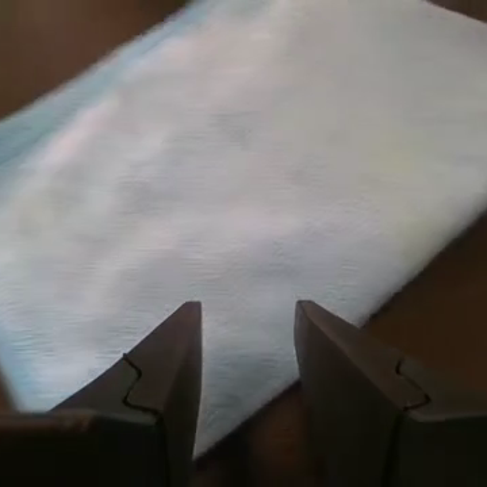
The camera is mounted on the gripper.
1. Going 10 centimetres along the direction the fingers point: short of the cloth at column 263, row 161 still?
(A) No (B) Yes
(A) No
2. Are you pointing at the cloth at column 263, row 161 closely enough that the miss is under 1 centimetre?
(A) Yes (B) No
(B) No
